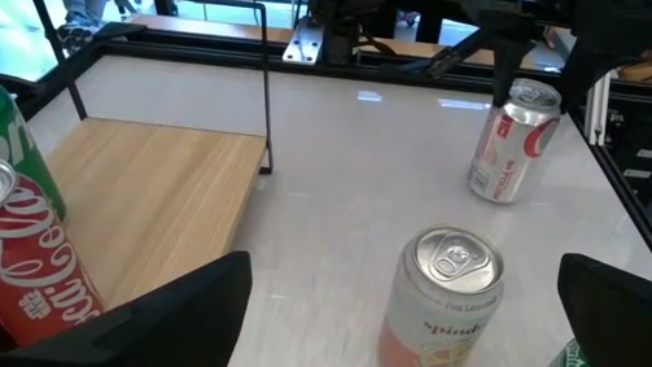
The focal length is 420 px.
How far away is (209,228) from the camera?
341 millimetres

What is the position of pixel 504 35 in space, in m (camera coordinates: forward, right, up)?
(0.347, 0.151, 0.124)

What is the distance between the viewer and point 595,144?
545 millimetres

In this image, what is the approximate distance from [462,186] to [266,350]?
0.28 meters

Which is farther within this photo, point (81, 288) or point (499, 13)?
point (499, 13)

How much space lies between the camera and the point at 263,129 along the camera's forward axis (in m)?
0.53

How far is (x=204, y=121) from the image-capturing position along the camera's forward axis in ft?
1.77

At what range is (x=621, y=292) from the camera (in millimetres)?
78

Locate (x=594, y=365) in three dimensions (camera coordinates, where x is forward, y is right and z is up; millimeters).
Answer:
(86, 59, -40)

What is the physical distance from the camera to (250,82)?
61.9cm

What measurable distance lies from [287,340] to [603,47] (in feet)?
1.10

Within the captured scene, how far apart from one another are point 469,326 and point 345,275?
0.15 meters

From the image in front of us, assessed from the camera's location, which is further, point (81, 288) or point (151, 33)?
point (151, 33)

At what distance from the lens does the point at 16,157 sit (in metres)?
0.29

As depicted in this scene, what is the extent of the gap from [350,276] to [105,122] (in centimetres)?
29.7

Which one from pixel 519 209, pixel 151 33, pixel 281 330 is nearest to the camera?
pixel 281 330

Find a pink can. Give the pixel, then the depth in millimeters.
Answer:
(442, 306), 225 millimeters

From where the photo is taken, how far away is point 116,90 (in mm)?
583
